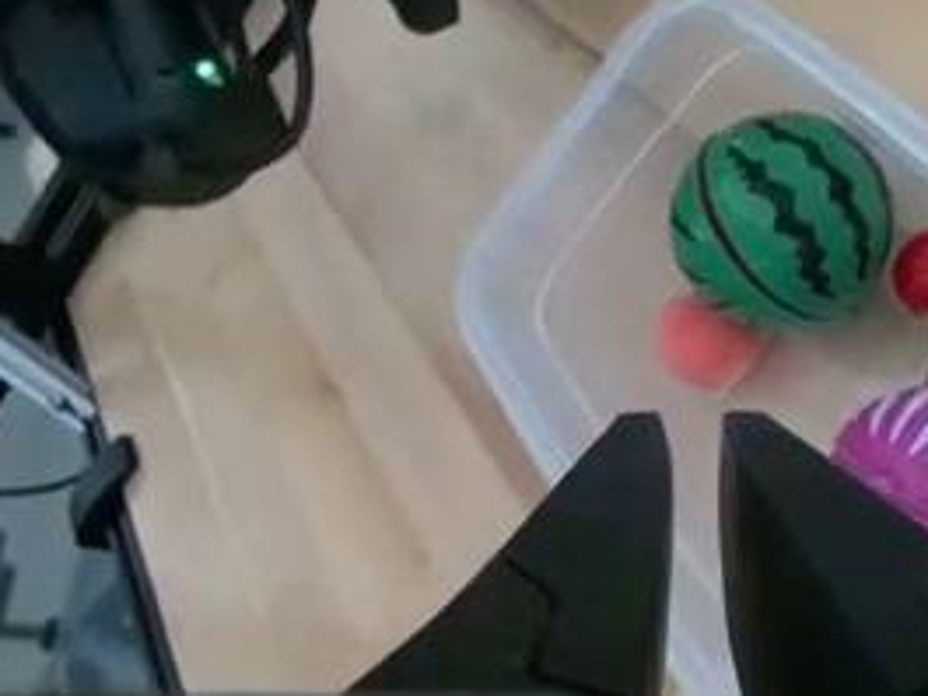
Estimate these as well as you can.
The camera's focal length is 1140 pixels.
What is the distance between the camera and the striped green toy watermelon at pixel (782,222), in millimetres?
About 293 mm from the camera.
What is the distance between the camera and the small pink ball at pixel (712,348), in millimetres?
About 340 mm from the camera.
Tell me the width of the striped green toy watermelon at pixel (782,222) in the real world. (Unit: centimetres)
Roughly 6 cm.
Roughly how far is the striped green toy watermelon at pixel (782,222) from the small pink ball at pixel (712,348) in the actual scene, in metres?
0.06 m or so.
